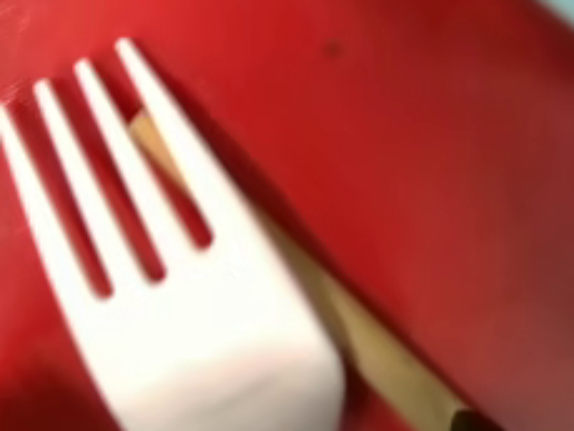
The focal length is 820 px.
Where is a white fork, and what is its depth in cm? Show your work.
Position in the image: (206, 352)
Edges: (116, 416), (308, 308)
Size in the image = √((308 − 116)² + (416 − 308)²) = 220 px
Actual size ≈ 2.6 cm
Distance from the camera = focal length × actual size / size in the image = 820 × 2.6 / 220 = 9.7 cm
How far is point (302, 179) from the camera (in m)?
0.096
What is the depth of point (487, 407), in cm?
10.6
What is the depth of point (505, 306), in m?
0.102
